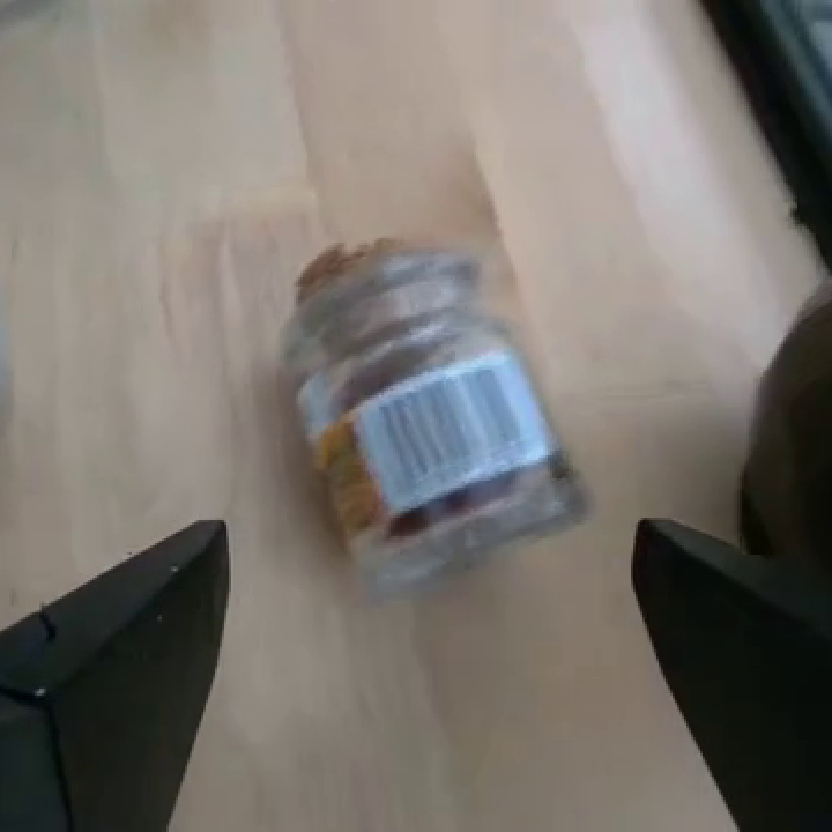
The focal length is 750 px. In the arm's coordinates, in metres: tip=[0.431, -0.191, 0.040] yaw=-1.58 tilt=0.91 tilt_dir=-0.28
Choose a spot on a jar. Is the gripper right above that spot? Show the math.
Jar: pixel (437, 458)
Going straight down, the gripper lands at: (400, 570)
Error right in the picture ≈ 0.002 m
Error up in the picture ≈ 0.015 m
Picture right, in the arm's axes = (cos(yaw), sin(yaw)) = (cos(-1.58), sin(-1.58)) = (-0.009, -1.000)
Picture up, in the arm's axes = (-sin(yaw), cos(yaw)) = (1.000, -0.009)
Move = error right × picture right + error up × picture up = 0.002 × (-0.009, -1.000) + 0.015 × (1.000, -0.009) = (0.015, -0.002) m
Goal = tip + move = (0.431, -0.191) + (0.015, -0.002) = (0.446, -0.193) m
Length of the move = √(0.015² + (-0.002)²) = 0.015 m
Lined up (within 0.02 m)? 0.015 < 0.02, so yes
